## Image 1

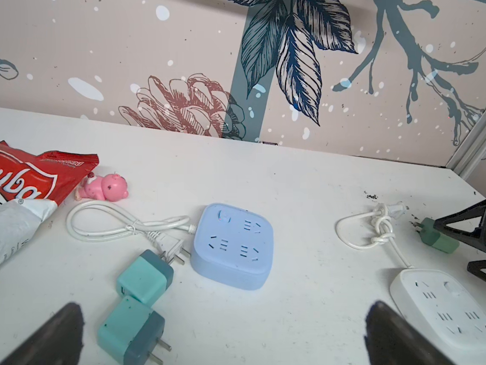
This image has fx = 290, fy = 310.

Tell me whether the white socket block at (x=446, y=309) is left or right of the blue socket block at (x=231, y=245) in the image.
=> right
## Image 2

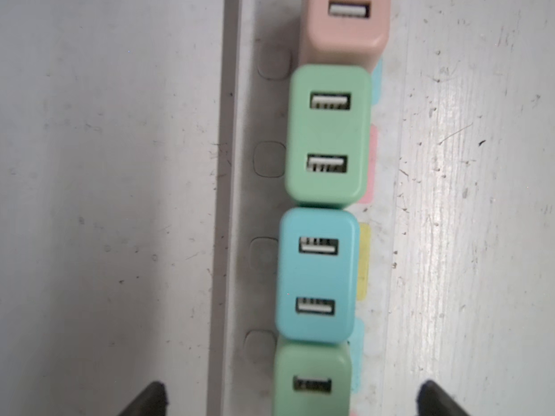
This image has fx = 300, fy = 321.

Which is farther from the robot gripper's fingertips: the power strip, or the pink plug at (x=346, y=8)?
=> the pink plug
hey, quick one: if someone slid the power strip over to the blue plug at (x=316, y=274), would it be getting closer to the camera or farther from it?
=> closer
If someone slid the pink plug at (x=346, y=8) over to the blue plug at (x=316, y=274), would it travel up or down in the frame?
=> down
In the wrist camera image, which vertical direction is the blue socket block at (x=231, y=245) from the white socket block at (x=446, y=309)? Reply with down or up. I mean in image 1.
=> up
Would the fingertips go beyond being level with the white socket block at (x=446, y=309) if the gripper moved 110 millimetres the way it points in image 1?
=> nope
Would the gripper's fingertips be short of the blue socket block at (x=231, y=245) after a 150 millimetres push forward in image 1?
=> yep
